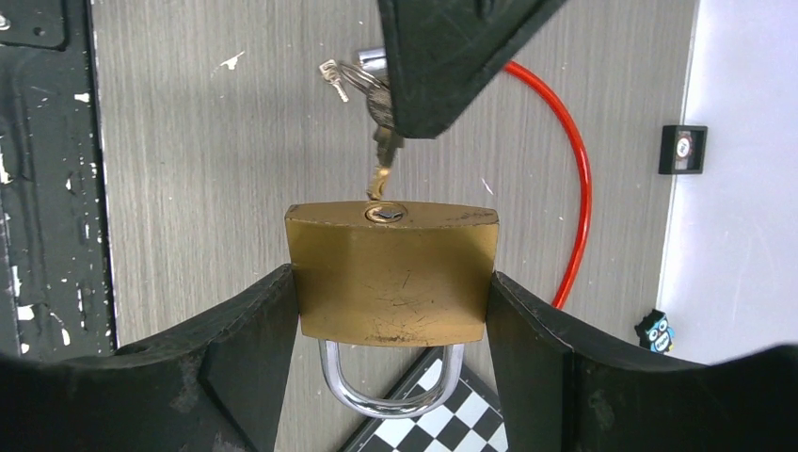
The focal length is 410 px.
Seen from the camera, the key at (327, 68) lies at a depth of 38.5 cm.
The estimated width of the brass padlock is 6.5 cm.
